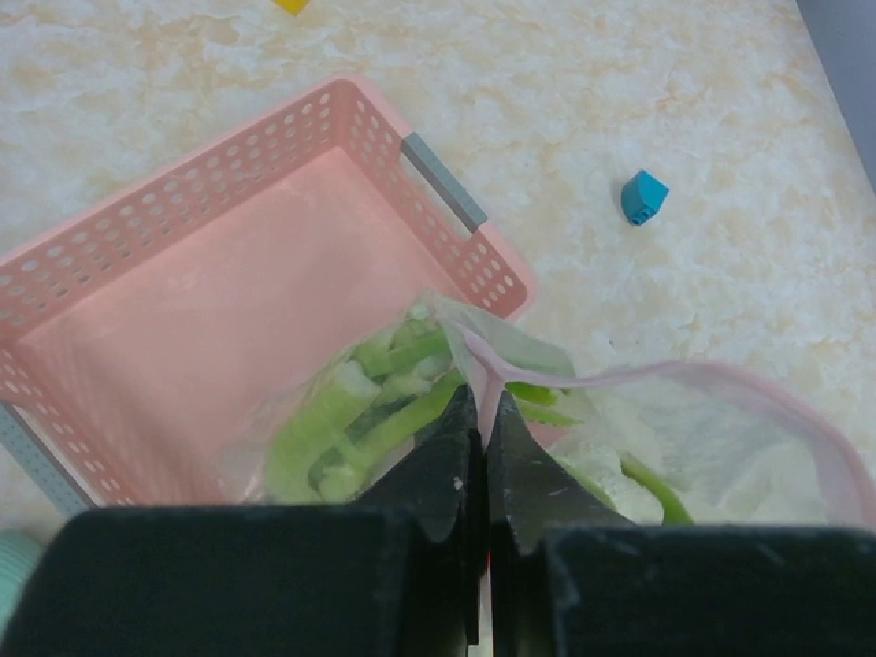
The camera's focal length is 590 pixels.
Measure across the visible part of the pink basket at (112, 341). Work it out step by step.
Real size: about 29.6 cm
Edges: (4, 444), (442, 166)
Size in the image = sqrt((442 - 4)^2 + (444 - 166)^2) = 519 px
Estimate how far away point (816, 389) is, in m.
0.559
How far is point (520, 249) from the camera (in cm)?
50.7
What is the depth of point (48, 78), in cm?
43.1
